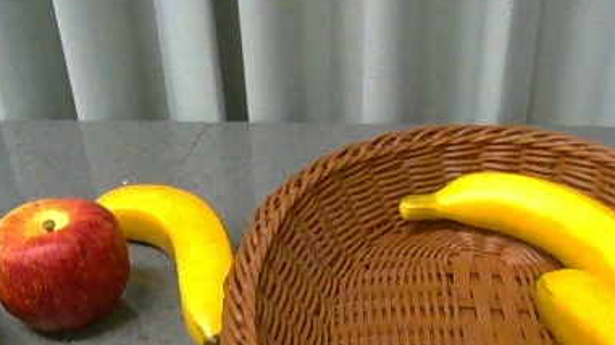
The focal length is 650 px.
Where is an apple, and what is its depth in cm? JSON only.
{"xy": [57, 252], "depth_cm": 33.0}
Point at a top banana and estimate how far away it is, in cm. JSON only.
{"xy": [544, 213], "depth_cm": 38.5}
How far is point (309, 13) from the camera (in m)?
0.622
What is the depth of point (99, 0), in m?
0.603
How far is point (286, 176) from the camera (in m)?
0.535
